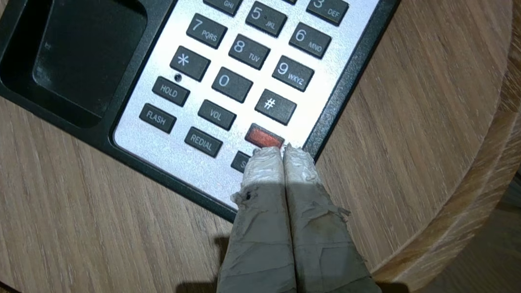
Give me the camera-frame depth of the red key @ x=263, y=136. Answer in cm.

13.0 cm

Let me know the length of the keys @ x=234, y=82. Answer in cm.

1.5 cm

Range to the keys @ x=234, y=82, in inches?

5.1 in

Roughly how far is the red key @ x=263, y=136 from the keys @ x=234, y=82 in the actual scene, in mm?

25 mm

